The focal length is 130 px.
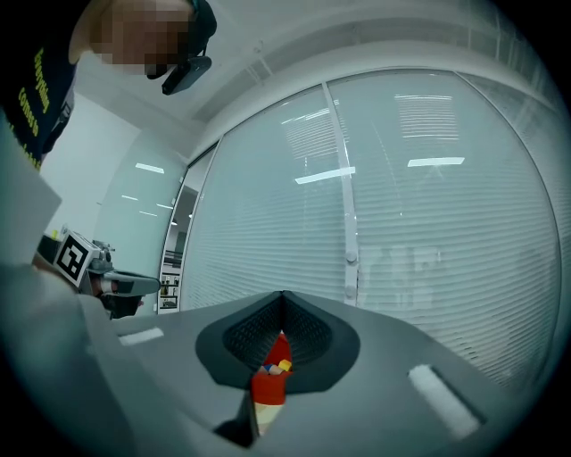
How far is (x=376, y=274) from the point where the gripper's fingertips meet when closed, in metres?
0.34

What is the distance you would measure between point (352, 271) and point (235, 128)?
1436mm

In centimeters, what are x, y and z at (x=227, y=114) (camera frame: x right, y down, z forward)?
(-79.4, -153.4, 144.4)

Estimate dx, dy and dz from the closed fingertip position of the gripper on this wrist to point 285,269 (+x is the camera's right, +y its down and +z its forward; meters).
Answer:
(0.010, 0.099, 0.357)

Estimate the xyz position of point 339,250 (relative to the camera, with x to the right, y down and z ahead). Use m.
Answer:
(0.166, 0.073, 0.390)

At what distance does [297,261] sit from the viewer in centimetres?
44.9

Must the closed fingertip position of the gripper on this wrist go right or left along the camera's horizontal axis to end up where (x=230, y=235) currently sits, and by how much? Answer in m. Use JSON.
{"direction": "left", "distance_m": 0.272}

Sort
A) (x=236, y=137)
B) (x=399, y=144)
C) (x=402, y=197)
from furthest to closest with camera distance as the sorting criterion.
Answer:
(x=236, y=137) > (x=399, y=144) > (x=402, y=197)

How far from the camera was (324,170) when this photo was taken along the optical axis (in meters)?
0.49

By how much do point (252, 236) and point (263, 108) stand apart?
1.11 meters

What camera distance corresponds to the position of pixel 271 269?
491mm

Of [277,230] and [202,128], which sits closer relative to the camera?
[277,230]

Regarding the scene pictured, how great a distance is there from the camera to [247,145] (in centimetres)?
84.1

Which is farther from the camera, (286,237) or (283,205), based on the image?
(283,205)

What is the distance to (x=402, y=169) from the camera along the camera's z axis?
338mm

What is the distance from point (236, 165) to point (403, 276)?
1.00 m

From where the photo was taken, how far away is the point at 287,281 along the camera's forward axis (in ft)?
1.46

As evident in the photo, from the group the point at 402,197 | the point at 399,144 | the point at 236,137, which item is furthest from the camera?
the point at 236,137

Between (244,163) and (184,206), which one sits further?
(184,206)

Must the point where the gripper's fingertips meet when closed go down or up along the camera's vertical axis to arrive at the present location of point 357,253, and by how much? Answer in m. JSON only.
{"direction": "down", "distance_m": 0.026}

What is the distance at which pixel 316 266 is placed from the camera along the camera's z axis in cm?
41.3

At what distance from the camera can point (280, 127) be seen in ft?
2.38

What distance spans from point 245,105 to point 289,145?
1.21 metres

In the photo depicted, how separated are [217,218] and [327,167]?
66.6cm

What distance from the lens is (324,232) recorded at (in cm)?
43.0

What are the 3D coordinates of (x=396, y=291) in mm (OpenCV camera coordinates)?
(296, 173, 275)

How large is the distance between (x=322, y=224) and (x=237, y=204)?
47.1 centimetres
